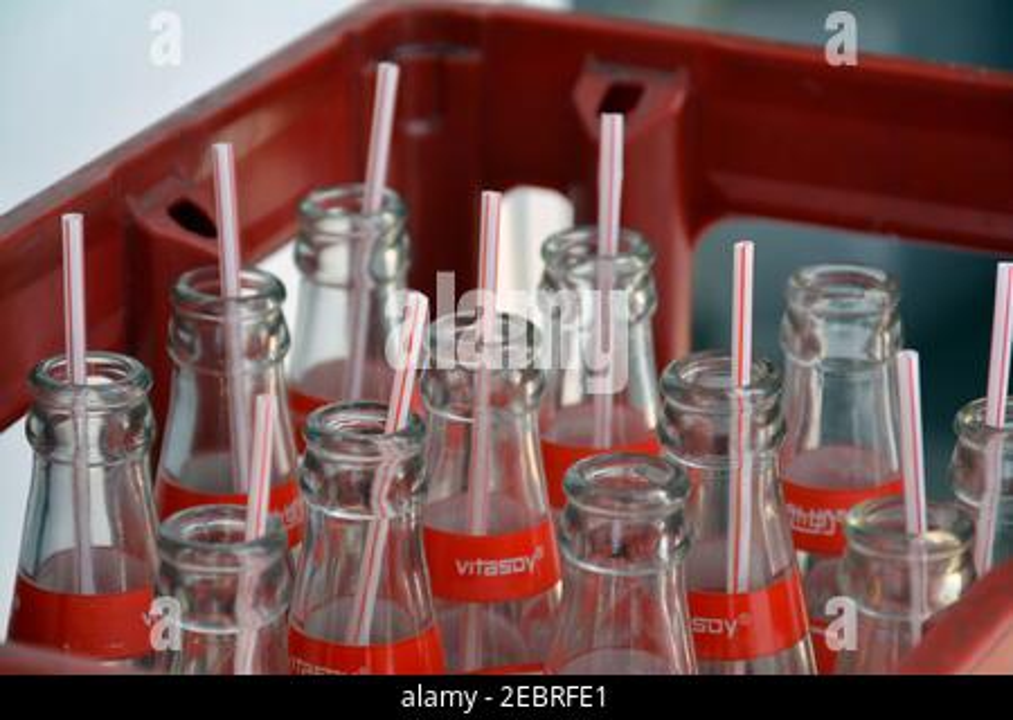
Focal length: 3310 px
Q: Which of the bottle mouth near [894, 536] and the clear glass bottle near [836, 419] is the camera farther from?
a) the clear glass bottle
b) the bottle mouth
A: a)
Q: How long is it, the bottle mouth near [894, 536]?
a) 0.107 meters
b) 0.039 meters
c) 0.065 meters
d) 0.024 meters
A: b)
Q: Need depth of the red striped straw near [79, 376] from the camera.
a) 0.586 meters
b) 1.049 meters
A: b)
